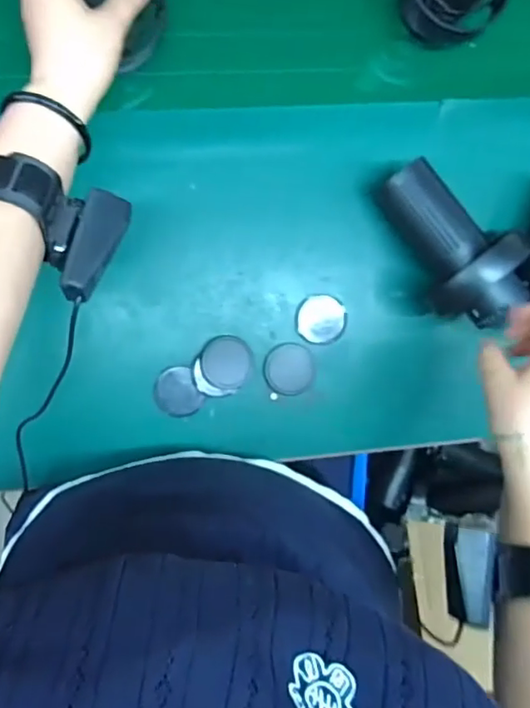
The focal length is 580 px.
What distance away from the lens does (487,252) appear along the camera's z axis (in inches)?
20.49

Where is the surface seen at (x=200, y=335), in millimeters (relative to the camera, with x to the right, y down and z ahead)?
(-64, -18, 562)

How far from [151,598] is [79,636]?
0.029 meters

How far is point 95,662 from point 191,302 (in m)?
0.397

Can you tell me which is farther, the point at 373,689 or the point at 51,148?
the point at 51,148

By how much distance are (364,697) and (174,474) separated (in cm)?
25.7

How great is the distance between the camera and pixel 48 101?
364 millimetres

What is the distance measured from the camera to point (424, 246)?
548mm

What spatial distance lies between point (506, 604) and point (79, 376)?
15.53 inches

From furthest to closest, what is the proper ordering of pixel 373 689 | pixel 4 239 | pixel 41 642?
pixel 4 239 → pixel 373 689 → pixel 41 642

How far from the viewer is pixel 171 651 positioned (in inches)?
7.86

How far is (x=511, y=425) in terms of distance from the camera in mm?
448

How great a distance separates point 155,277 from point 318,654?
0.387 metres

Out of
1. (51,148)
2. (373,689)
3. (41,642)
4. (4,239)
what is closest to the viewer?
(41,642)

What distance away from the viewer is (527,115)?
0.653 m

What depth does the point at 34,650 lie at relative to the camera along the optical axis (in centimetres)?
19.4

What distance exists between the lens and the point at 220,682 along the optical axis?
7.86 inches

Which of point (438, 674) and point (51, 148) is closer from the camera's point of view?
point (438, 674)

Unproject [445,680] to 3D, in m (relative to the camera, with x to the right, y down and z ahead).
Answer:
(0.074, 0.135, 0.243)

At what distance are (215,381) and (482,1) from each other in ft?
1.409

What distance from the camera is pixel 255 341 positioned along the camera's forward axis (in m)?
0.571

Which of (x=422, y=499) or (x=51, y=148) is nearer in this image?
(x=51, y=148)

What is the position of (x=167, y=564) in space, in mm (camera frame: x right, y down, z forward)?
(-42, 89, 242)
